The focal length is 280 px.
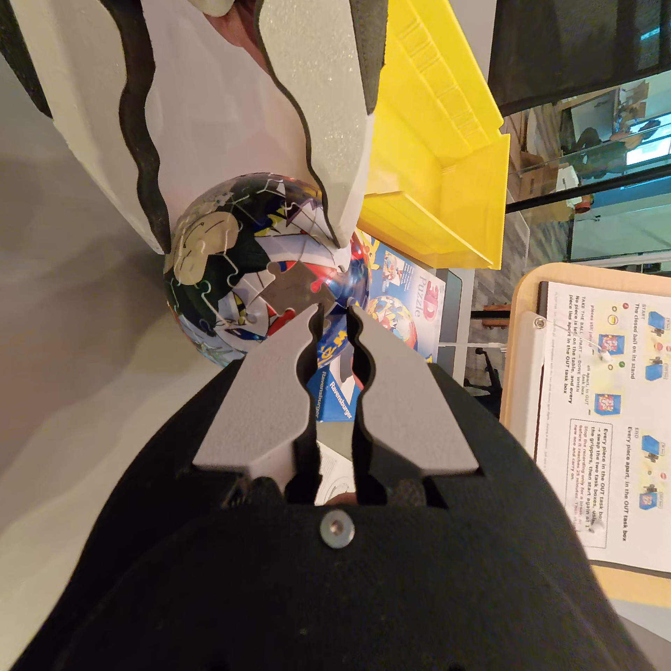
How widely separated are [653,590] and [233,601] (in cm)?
46.6

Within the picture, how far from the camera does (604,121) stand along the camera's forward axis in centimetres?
454.5

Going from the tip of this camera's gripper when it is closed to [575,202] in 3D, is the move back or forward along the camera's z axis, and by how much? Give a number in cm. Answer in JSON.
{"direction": "forward", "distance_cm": 310.3}

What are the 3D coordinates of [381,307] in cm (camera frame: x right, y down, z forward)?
(5.0, -3.1, 30.8)

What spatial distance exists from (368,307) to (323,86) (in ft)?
0.703

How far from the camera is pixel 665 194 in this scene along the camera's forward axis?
4.255 meters

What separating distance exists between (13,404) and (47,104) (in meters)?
0.156

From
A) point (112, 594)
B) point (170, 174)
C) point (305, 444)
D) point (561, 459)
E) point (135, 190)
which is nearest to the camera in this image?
point (112, 594)

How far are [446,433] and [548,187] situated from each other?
440.5 centimetres

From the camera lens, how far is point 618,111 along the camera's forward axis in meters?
4.466

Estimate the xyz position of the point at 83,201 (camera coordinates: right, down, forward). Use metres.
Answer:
(-0.154, -0.082, 0.173)

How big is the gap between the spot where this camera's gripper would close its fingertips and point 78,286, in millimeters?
160

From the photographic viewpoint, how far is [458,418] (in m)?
0.076

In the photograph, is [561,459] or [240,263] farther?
[561,459]

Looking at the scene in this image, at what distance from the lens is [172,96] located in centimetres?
20.4

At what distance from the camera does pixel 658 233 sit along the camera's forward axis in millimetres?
4399

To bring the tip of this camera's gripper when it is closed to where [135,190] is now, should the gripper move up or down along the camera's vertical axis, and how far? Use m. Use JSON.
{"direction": "up", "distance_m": 0.041}

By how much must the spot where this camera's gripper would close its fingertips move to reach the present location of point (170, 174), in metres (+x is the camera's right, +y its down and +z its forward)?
(-0.121, -0.102, 0.052)

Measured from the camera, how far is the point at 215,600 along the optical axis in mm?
41

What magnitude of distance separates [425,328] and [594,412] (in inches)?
7.66

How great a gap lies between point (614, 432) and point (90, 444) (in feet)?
1.529

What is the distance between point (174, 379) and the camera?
21.3cm

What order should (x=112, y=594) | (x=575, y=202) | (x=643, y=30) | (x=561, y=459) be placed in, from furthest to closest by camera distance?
1. (x=575, y=202)
2. (x=643, y=30)
3. (x=561, y=459)
4. (x=112, y=594)

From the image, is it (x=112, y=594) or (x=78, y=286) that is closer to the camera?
(x=112, y=594)

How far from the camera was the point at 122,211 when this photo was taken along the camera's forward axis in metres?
0.116

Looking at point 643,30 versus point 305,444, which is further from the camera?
point 643,30

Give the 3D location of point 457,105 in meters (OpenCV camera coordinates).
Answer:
(0.165, -0.311, 0.380)
